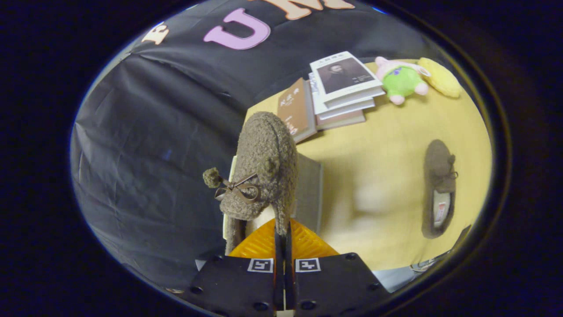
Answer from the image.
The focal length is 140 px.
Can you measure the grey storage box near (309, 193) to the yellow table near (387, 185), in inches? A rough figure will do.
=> Approx. 7 in
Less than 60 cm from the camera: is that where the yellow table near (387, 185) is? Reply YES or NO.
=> YES
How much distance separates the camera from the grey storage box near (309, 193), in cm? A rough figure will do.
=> Approx. 32 cm
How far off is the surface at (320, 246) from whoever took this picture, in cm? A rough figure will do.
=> Approx. 9 cm
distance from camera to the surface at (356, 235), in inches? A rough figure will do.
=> Approx. 11 in
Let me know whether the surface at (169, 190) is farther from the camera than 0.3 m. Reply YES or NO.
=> YES
